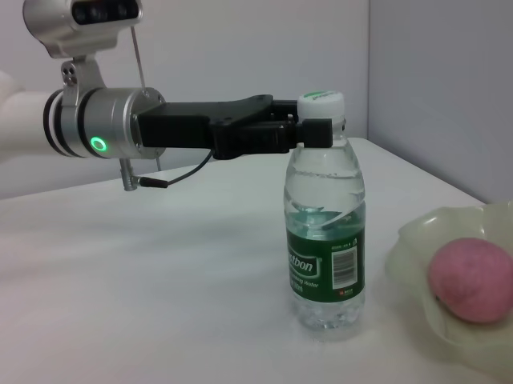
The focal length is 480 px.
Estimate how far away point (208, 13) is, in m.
0.70
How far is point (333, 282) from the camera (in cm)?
35.9
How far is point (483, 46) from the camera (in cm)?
53.4
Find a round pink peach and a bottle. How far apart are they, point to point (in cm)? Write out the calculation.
Round pink peach: at (470, 270), depth ≈ 35.8 cm
Bottle: at (325, 188), depth ≈ 33.7 cm
Gap in the image plane ≈ 12.4 cm
Depth gap = 35.8 - 33.7 = 2.1 cm
Total distance = √(gap in the image plane² + depth gap²) = √(12.4² + 2.1²) = 12.6 cm
